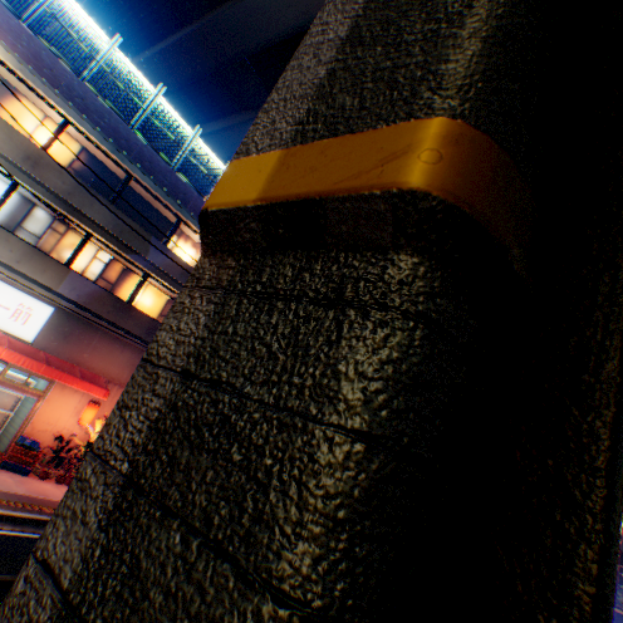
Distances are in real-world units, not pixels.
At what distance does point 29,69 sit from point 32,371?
1032cm

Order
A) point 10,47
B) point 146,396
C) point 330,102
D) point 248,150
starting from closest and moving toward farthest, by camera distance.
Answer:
point 146,396 → point 330,102 → point 248,150 → point 10,47

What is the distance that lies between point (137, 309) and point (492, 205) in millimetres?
17486

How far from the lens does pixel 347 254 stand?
1.45 metres

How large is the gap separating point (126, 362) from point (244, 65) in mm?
21526

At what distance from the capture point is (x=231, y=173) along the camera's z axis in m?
1.99

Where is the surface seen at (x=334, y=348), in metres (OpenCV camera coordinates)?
(0.07, 0.11, 1.27)

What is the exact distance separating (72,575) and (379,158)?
178cm

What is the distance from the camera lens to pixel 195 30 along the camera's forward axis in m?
24.2

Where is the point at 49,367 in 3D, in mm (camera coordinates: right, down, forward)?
(-8947, 1893, 13697)

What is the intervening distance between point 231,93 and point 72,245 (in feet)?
66.9

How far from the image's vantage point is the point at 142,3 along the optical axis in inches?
1020

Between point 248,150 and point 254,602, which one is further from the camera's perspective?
point 248,150

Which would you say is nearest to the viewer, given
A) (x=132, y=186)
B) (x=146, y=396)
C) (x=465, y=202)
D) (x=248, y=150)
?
(x=465, y=202)

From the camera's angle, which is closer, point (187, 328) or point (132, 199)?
point (187, 328)

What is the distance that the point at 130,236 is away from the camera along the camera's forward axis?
1631 centimetres

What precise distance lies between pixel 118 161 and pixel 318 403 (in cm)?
1765

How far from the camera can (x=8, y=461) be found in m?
13.3

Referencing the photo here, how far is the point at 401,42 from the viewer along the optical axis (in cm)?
176

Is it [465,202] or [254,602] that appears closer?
[254,602]

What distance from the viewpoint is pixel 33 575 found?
148 cm

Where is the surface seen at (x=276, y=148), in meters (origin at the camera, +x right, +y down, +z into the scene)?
(-0.16, -0.77, 1.87)

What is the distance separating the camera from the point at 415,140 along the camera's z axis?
1.38 meters
